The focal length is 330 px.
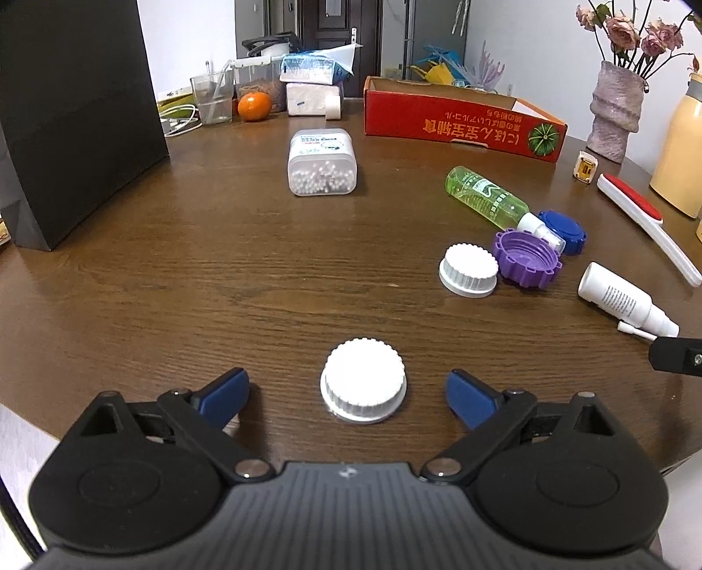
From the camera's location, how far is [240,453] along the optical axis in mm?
64

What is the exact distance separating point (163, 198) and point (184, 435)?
0.326 meters

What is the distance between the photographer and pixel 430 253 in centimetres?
23.9

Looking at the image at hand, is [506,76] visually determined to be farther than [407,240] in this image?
Yes

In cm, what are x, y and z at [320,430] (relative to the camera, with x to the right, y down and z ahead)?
(-1.3, 6.3, 14.1)

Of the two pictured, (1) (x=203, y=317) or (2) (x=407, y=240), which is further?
(2) (x=407, y=240)

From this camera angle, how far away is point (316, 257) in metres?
0.234

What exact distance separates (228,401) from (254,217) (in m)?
0.194

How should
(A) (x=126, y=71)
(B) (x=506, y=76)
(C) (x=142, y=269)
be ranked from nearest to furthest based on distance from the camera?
(C) (x=142, y=269) < (A) (x=126, y=71) < (B) (x=506, y=76)

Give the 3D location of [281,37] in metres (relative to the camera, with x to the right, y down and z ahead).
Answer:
(-0.137, -0.509, 0.497)

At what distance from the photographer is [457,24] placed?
2145mm

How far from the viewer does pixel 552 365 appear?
0.542ft

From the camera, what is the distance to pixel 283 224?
0.265m

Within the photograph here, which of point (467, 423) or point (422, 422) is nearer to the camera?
point (467, 423)

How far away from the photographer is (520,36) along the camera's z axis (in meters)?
1.303

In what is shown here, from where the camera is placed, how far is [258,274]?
22.0cm

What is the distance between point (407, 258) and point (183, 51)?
3.106 metres

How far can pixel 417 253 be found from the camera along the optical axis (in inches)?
9.41

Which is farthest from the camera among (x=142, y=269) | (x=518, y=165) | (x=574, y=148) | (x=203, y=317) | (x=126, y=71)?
(x=574, y=148)

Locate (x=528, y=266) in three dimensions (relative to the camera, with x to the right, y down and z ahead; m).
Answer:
(0.120, -0.017, 0.198)

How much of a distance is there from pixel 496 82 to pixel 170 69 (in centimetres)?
270.1

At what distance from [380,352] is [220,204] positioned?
230 mm

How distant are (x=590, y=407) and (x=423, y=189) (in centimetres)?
28.1
